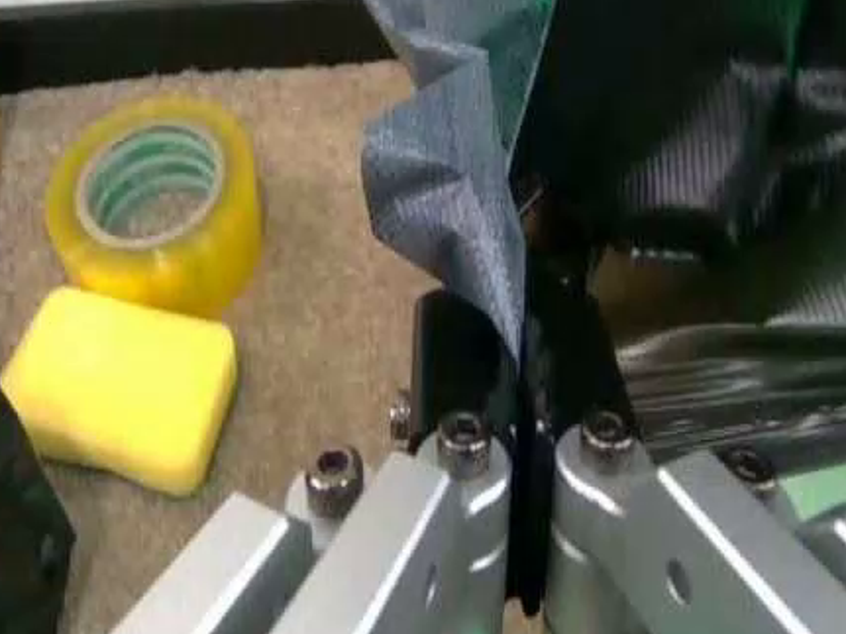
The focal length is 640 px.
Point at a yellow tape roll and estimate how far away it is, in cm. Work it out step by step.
Position in the image: (163, 144)
Endpoints: (52, 177), (259, 220)
Apparent size = √((259 - 52)² + (220 - 177)²) = 211 px
Real size ≈ 12.6 cm
Depth = focal length · real size / apparent size = 640 · 12.6 / 211 = 38.2 cm
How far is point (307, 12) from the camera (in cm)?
48.8
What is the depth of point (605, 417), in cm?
9.6
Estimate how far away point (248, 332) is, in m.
0.389
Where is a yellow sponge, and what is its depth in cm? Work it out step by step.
Position in the image: (116, 385)
Endpoints: (12, 355), (223, 416)
Apparent size = √((223 - 12)² + (416 - 355)²) = 220 px
Real size ≈ 11.5 cm
Depth = focal length · real size / apparent size = 640 · 11.5 / 220 = 33.5 cm
